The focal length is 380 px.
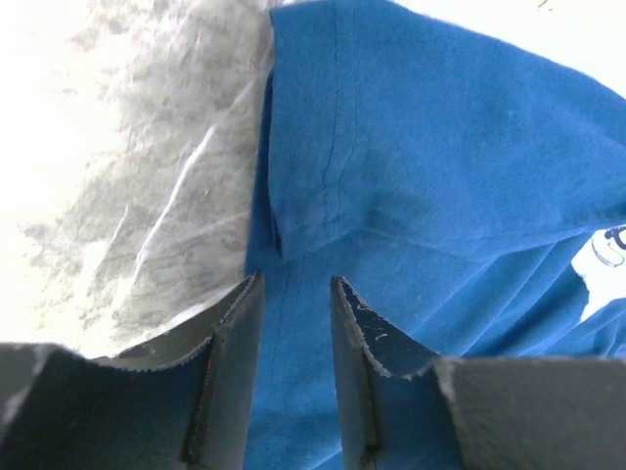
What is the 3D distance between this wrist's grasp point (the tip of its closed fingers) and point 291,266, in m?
0.007

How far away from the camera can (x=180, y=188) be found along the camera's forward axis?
12.1 cm

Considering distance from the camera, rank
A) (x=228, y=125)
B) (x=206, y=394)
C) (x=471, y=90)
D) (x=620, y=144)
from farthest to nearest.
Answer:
(x=620, y=144)
(x=471, y=90)
(x=228, y=125)
(x=206, y=394)

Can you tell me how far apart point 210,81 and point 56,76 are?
0.125ft

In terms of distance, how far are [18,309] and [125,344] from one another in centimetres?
3.6

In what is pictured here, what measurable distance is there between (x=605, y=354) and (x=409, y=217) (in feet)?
1.11

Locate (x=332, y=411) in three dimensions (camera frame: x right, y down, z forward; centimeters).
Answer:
(1.0, 8.8, 19.3)

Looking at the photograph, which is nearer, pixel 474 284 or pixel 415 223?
pixel 415 223

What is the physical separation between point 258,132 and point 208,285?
0.195ft

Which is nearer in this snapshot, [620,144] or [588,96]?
[588,96]

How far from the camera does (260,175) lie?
130 mm

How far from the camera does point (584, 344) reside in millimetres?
334

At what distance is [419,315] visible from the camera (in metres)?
0.19

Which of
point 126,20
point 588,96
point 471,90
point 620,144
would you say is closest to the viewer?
point 126,20

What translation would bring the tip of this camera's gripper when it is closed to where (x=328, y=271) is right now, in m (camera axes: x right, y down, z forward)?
(0.013, -0.003, 0.011)

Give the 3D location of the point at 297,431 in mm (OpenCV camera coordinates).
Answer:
(-7, 96, 189)

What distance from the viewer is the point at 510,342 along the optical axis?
253 mm

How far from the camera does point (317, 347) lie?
175 millimetres

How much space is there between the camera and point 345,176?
13.7 cm

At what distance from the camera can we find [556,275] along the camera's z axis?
0.788 feet

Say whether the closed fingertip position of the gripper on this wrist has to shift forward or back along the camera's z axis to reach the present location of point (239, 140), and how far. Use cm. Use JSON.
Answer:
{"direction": "back", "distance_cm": 2.7}

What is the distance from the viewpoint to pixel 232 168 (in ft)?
0.41

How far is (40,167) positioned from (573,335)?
376 mm

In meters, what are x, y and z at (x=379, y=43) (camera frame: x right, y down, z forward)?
(0.022, -0.062, 0.121)

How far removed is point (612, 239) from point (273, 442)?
27.2 cm

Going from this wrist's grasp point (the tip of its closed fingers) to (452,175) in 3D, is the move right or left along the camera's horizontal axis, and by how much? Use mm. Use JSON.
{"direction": "right", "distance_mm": 62}

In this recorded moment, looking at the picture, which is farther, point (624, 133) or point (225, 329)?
point (624, 133)
